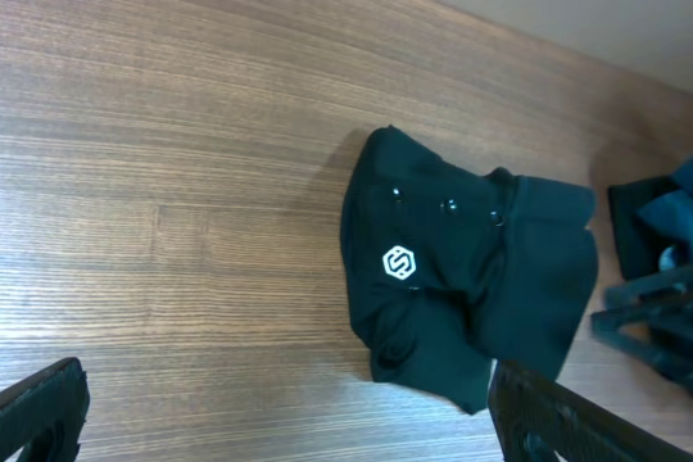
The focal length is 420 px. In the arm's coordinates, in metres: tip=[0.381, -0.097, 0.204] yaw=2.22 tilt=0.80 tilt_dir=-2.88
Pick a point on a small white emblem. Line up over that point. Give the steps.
Small white emblem: pixel (398, 258)
Where the gripper would land: (176, 357)
Error right in the picture ≈ 0.151 m
Error up in the picture ≈ 0.073 m
Picture right, in the arm's axes = (cos(yaw), sin(yaw)) = (cos(2.22), sin(2.22)) = (-0.605, 0.797)
Picture up, in the arm's axes = (-sin(yaw), cos(yaw)) = (-0.797, -0.605)
Move = error right · picture right + error up · picture up = 0.151 · (-0.605, 0.797) + 0.073 · (-0.797, -0.605) = (-0.150, 0.076) m
New position = tip + move = (0.381, -0.097) + (-0.150, 0.076) = (0.231, -0.021) m
Length of the move = √((-0.150)² + 0.076²) = 0.168 m
Lined up already (within 0.02 m)? 0.168 ≥ 0.02, so no
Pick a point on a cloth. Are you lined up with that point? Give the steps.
Cloth: pixel (469, 249)
Where the gripper would land: (176, 357)
Error right in the picture ≈ 0.196 m
Error up in the picture ≈ 0.078 m
Picture right, in the arm's axes = (cos(yaw), sin(yaw)) = (cos(2.22), sin(2.22)) = (-0.605, 0.797)
Picture up, in the arm's axes = (-sin(yaw), cos(yaw)) = (-0.797, -0.605)
Move = error right · picture right + error up · picture up = 0.196 · (-0.605, 0.797) + 0.078 · (-0.797, -0.605) = (-0.181, 0.109) m
New position = tip + move = (0.381, -0.097) + (-0.181, 0.109) = (0.200, 0.012) m
Length of the move = √((-0.181)² + 0.109²) = 0.211 m
Lined up (within 0.02 m)? 0.211 ≥ 0.02, so no
